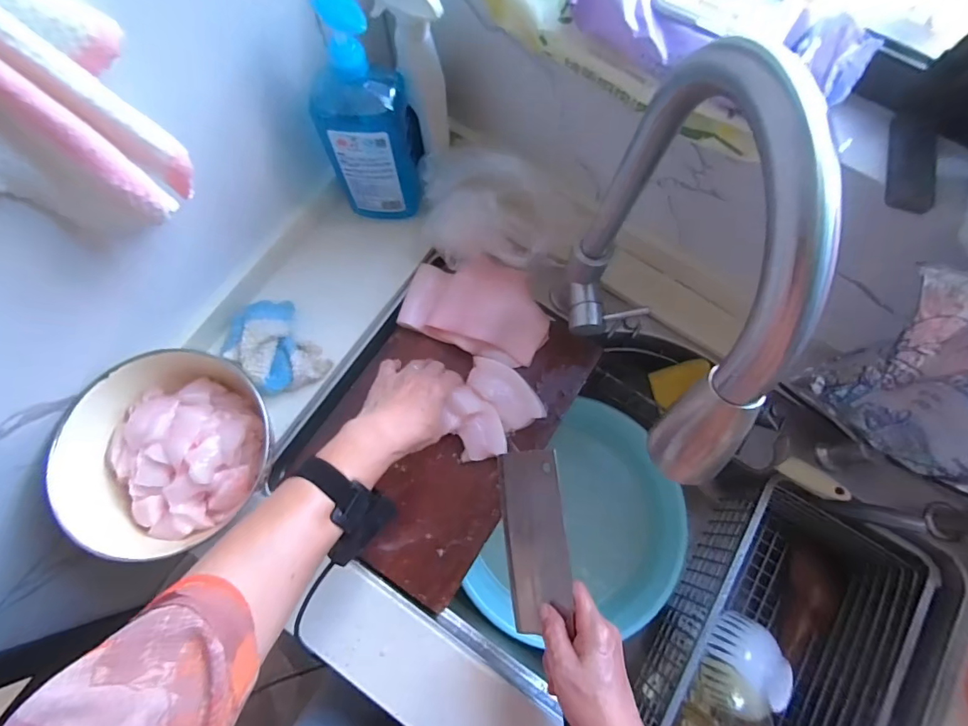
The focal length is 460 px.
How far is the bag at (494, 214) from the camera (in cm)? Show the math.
Edges: (424, 202), (549, 202)
True size: about 14.8 cm
Apparent size = 549 - 424 = 125 px
Depth = focal length * true size / apparent size = 460 * 14.8 / 125 = 54.5 cm
